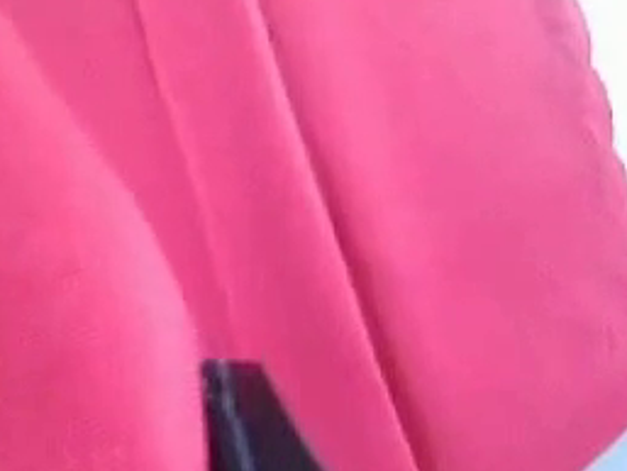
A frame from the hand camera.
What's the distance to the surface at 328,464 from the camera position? Roughly 41.1 centimetres
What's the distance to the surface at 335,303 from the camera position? Roughly 41.8 centimetres
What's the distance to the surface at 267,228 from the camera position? Roughly 39.8 centimetres
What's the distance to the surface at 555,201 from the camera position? Roughly 51.8 centimetres
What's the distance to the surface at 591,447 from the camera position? Roughly 52.1 centimetres
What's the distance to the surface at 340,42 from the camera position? Roughly 43.1 centimetres
